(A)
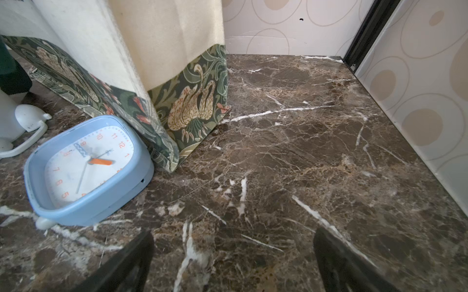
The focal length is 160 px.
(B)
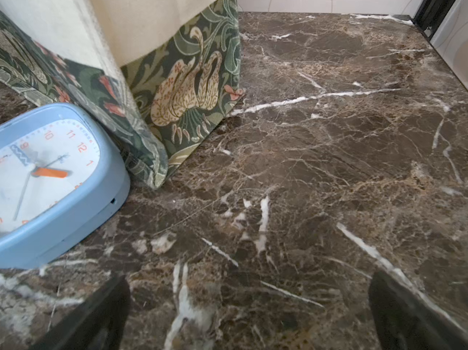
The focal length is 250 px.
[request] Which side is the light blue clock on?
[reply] left
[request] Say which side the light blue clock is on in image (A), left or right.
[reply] left
